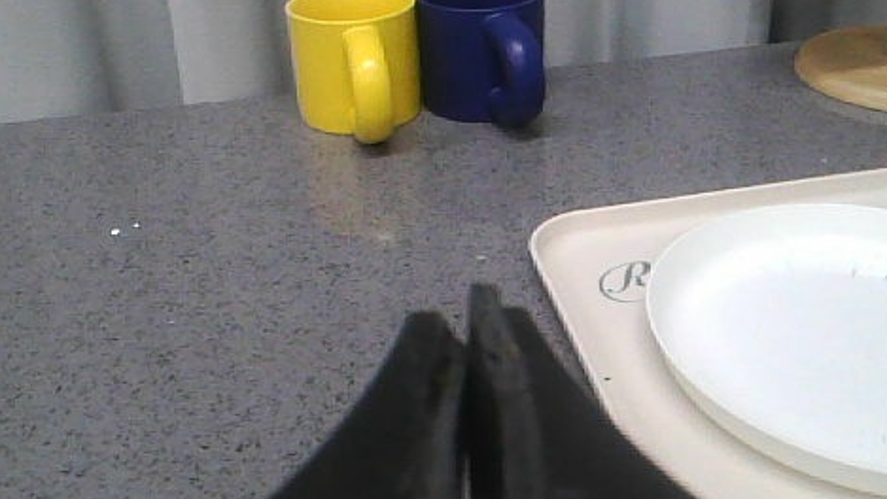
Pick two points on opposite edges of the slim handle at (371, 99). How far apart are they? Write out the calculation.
Real size ~ 7.3 cm
Edges: (363, 27), (376, 142)
Size in the image = sqrt((376 - 363)**2 + (142 - 27)**2) = 116 px
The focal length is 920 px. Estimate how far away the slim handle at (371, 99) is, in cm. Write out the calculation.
Depth = focal length * real size / size in the image = 920 * 7.3 / 116 = 57.9 cm
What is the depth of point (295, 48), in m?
0.622
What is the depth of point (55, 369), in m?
0.418
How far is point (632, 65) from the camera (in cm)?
72.3
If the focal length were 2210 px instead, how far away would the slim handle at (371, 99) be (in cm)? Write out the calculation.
Depth = focal length * real size / size in the image = 2210 * 7.3 / 116 = 139.1 cm
